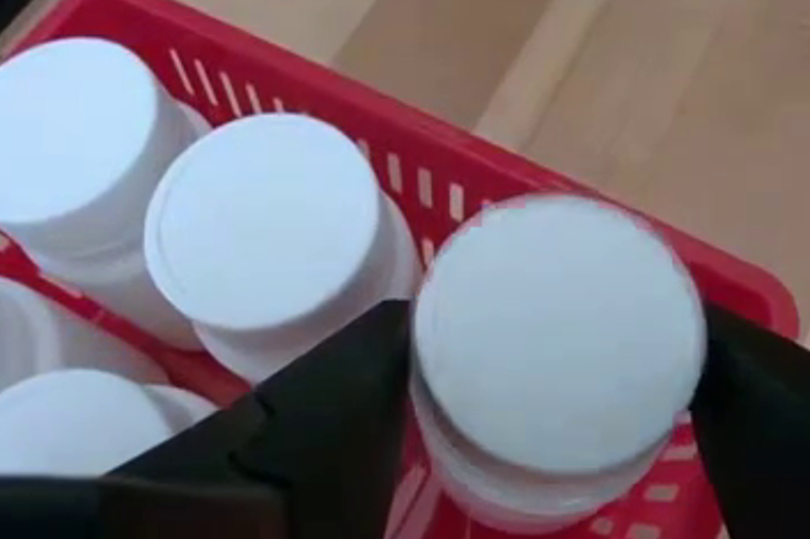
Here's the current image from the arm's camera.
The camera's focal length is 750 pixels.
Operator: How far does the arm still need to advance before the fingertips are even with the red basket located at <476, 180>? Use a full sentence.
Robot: The remaining forward travel before the fingers are even with the red basket located at <476, 180> is 28mm.
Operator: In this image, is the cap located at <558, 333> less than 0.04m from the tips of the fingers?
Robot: Yes.
